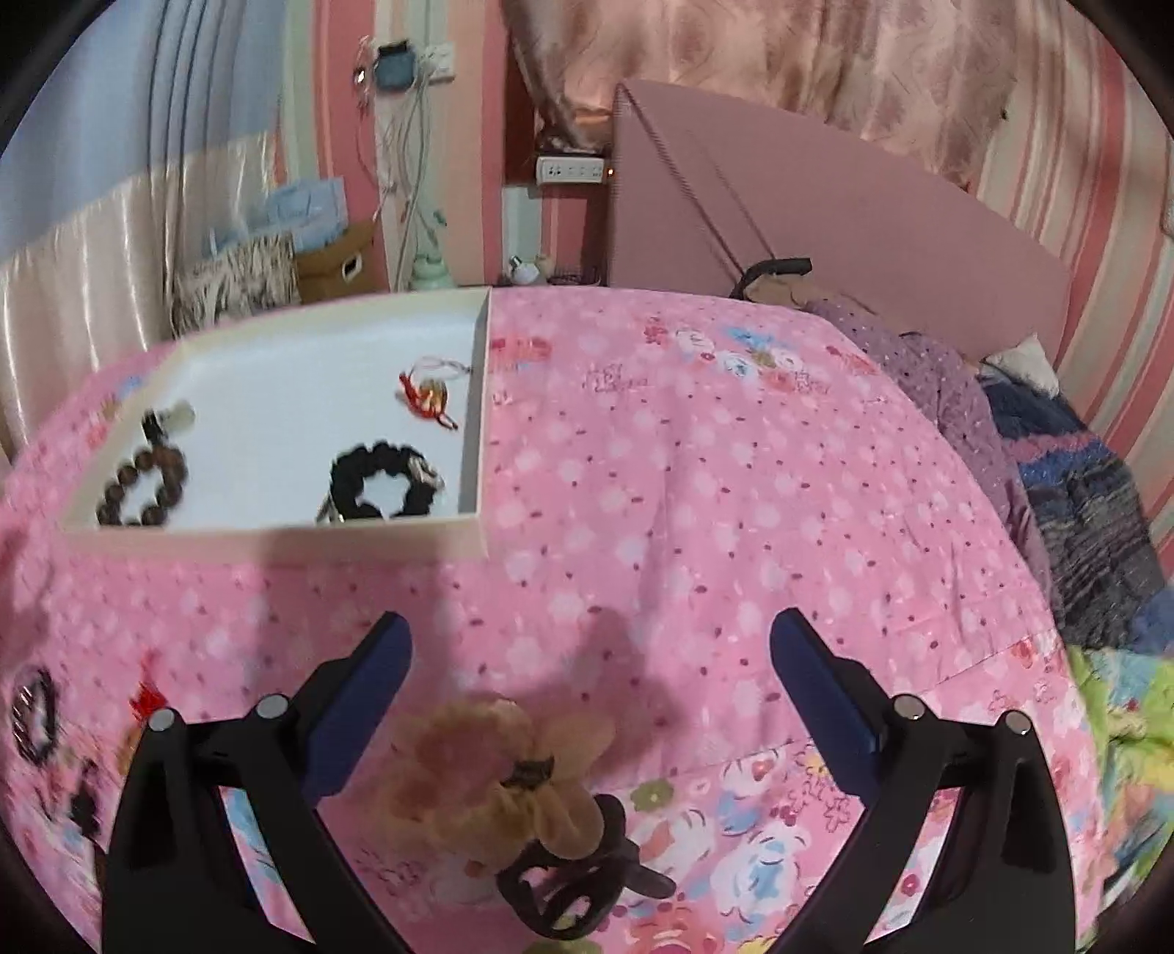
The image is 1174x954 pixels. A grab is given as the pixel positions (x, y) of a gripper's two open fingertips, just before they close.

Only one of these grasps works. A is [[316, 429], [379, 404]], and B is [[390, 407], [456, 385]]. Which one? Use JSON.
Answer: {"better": "B", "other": "misses"}

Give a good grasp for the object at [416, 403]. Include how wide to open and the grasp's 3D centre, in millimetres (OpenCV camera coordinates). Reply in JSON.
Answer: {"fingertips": [[387, 411], [459, 377]], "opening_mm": 56, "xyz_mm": [-108, -58, 281]}

